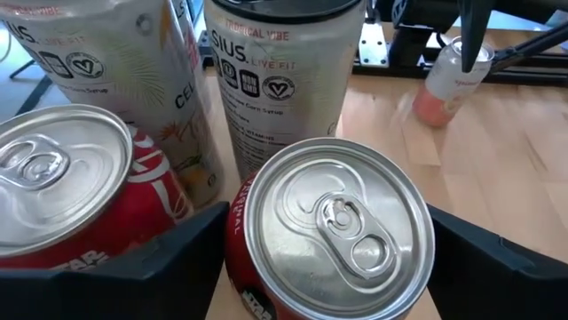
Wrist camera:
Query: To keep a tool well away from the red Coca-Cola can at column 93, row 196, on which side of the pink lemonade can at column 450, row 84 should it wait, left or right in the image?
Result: right
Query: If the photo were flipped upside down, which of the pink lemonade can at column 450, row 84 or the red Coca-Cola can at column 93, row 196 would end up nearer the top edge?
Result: the red Coca-Cola can
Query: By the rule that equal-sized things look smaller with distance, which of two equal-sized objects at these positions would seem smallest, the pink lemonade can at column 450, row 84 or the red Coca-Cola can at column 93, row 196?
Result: the pink lemonade can
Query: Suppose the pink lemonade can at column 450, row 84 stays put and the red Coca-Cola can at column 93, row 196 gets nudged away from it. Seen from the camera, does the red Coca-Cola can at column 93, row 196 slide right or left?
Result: left
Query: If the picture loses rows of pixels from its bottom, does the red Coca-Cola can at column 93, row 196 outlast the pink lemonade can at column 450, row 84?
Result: no
